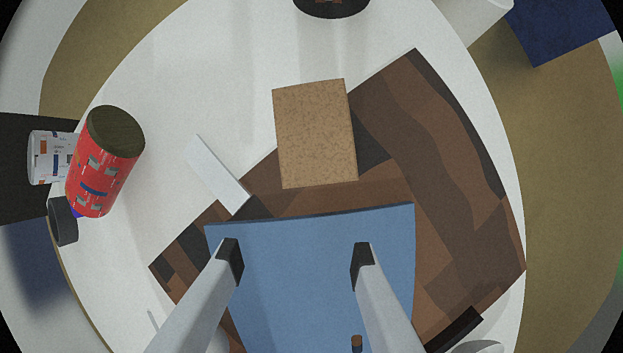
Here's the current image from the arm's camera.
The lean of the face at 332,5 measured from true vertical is 0 degrees.
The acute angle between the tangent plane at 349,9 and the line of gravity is 0 degrees.
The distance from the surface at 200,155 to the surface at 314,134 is 13.1 centimeters.
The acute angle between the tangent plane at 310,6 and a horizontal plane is 90 degrees.
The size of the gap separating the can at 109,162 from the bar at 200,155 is 5.0 centimeters.
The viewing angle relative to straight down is 7 degrees.
